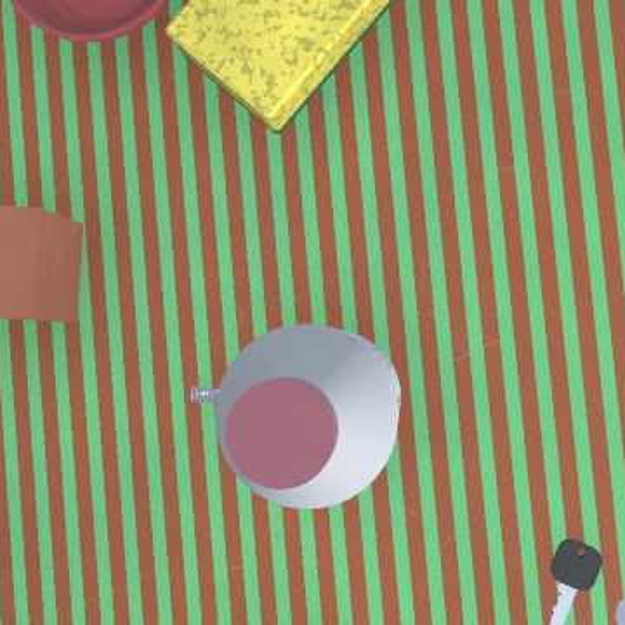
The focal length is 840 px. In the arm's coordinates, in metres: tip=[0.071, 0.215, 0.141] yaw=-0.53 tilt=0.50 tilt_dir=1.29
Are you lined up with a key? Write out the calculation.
Key: pixel (573, 575)
Where the gripper would land: (351, 477)
Error right in the image: about 0.095 m
Error up in the image: about -0.069 m
Image right, in the arm's axes = (cos(yaw), sin(yaw)) = (cos(-0.53), sin(-0.53)) = (0.863, -0.506)
Image up, in the arm's axes = (-sin(yaw), cos(yaw)) = (0.506, 0.863)
Move = error right * image right + error up * image up = 0.095 * (0.863, -0.506) + (-0.069) * (0.506, 0.863) = (0.047, -0.108) m
New position = tip + move = (0.071, 0.215) + (0.047, -0.108) = (0.118, 0.107) m
Distance to move = sqrt(0.047^2 + (-0.108)^2) = 0.118 m
Lined up (within 0.02 m)? 0.118 >= 0.02, so no
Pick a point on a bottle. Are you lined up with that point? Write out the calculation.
Bottle: pixel (301, 421)
Where the gripper would land: (351, 477)
Error right in the image: about -0.010 m
Error up in the image: about 0.022 m
Image right, in the arm's axes = (cos(yaw), sin(yaw)) = (cos(-0.53), sin(-0.53)) = (0.863, -0.506)
Image up, in the arm's axes = (-sin(yaw), cos(yaw)) = (0.506, 0.863)
Move = error right * image right + error up * image up = -0.010 * (0.863, -0.506) + 0.022 * (0.506, 0.863) = (0.003, 0.024) m
New position = tip + move = (0.071, 0.215) + (0.003, 0.024) = (0.074, 0.239) m
Distance to move = sqrt(0.003^2 + 0.024^2) = 0.024 m
Lined up (within 0.02 m)? 0.024 >= 0.02, so no
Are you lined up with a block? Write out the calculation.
Block: pixel (6, 263)
Where the gripper would land: (351, 477)
Error right in the image: about -0.165 m
Error up in the image: about 0.084 m
Image right, in the arm's axes = (cos(yaw), sin(yaw)) = (cos(-0.53), sin(-0.53)) = (0.863, -0.506)
Image up, in the arm's axes = (-sin(yaw), cos(yaw)) = (0.506, 0.863)
Move = error right * image right + error up * image up = -0.165 * (0.863, -0.506) + 0.084 * (0.506, 0.863) = (-0.100, 0.156) m
New position = tip + move = (0.071, 0.215) + (-0.100, 0.156) = (-0.029, 0.371) m
Distance to move = sqrt((-0.100)^2 + 0.156^2) = 0.185 m
Lined up (within 0.02 m)? 0.185 >= 0.02, so no
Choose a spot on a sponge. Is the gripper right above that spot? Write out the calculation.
Sponge: pixel (271, 47)
Where the gripper would land: (351, 477)
Error right in the image: about -0.042 m
Error up in the image: about 0.184 m
Image right, in the arm's axes = (cos(yaw), sin(yaw)) = (cos(-0.53), sin(-0.53)) = (0.863, -0.506)
Image up, in the arm's axes = (-sin(yaw), cos(yaw)) = (0.506, 0.863)
Move = error right * image right + error up * image up = -0.042 * (0.863, -0.506) + 0.184 * (0.506, 0.863) = (0.057, 0.180) m
New position = tip + move = (0.071, 0.215) + (0.057, 0.180) = (0.128, 0.395) m
Distance to move = sqrt(0.057^2 + 0.180^2) = 0.189 m
Lined up (within 0.02 m)? 0.189 >= 0.02, so no
